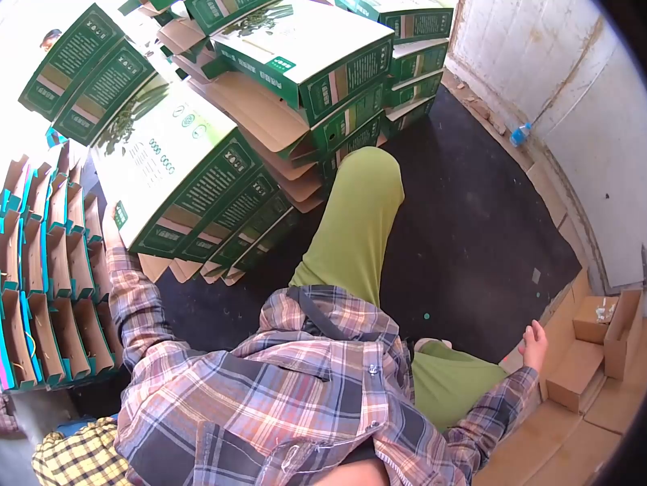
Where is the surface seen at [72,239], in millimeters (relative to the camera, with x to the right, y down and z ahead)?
(-1216, -13, 736)

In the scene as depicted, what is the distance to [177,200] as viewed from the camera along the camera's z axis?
0.339 m

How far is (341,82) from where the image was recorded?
40.8cm

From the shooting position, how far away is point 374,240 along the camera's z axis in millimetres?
447

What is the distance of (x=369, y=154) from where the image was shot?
421 mm

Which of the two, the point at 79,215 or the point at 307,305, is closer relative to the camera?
the point at 307,305

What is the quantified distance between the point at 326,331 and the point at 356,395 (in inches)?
6.57

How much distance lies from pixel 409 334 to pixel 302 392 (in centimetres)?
67.2

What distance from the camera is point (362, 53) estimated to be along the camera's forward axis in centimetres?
36.9

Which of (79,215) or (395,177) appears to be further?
(79,215)

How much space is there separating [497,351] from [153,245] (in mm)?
1136

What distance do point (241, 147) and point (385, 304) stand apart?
653 mm

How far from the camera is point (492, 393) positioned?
1.046ft

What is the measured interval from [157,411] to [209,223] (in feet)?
1.292

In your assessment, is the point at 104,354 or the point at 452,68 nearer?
the point at 104,354

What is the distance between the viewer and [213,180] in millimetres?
375

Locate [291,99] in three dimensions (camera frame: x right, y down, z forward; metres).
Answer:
(-0.052, -0.259, 0.392)

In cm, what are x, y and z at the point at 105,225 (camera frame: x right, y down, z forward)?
(-37.1, -3.0, 30.3)

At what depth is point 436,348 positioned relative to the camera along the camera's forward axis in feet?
1.982

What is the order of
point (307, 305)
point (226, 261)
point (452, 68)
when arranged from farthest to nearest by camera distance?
point (452, 68) > point (226, 261) > point (307, 305)

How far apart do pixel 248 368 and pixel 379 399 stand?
0.130 metres

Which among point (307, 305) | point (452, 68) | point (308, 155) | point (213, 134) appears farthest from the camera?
point (452, 68)

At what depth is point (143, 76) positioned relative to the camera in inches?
14.53
